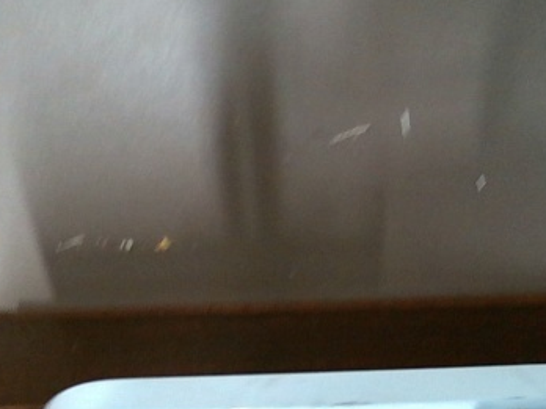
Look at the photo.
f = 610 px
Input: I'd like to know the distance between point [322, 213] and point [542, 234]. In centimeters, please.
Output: 10.8 cm
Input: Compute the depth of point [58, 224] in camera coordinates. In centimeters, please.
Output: 28.8 cm
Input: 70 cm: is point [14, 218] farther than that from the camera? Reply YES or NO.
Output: NO
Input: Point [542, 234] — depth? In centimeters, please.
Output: 28.7 cm
